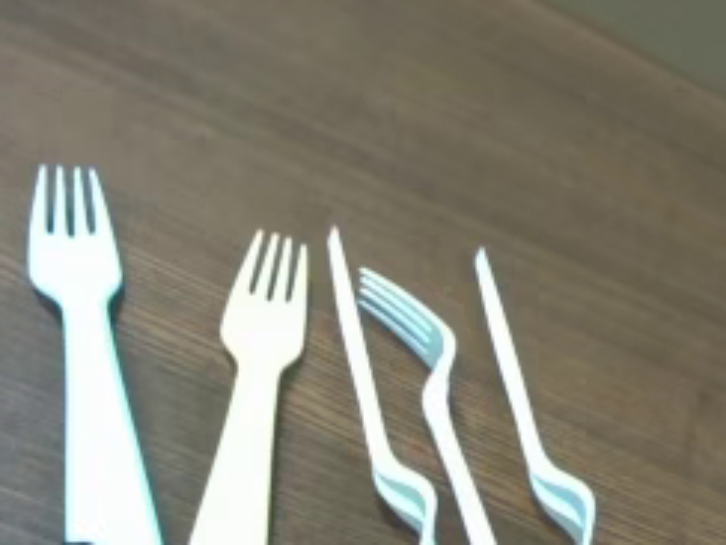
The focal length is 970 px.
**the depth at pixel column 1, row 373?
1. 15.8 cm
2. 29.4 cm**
2

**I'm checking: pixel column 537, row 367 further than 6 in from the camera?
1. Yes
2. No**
1

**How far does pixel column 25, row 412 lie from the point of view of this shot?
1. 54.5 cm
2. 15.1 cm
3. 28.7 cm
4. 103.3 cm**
3

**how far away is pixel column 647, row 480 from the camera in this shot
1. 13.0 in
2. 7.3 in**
1

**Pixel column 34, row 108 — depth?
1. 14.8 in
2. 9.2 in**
1

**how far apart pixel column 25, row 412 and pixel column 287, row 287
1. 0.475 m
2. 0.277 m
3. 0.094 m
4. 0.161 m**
3

